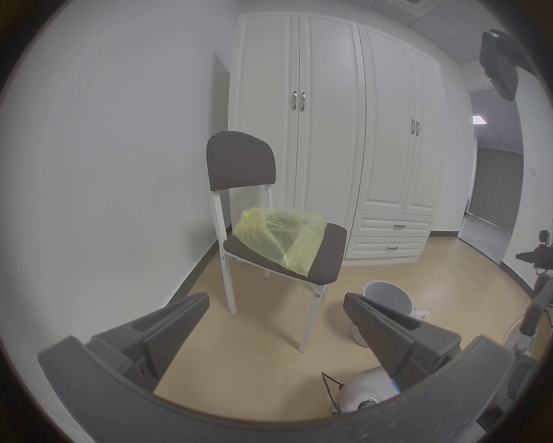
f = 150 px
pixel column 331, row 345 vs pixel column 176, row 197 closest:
pixel column 331, row 345
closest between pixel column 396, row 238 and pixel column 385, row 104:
pixel column 385, row 104
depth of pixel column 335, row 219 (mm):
910
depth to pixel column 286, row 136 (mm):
750
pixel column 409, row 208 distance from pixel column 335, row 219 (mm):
596
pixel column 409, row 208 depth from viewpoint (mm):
853
